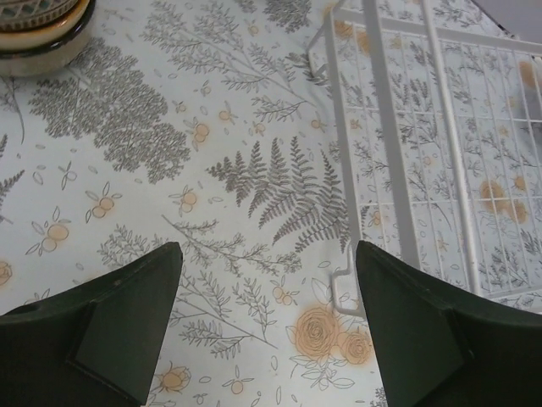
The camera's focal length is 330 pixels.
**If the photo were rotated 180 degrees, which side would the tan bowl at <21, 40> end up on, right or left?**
right

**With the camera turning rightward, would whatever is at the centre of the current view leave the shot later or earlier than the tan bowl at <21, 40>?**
later

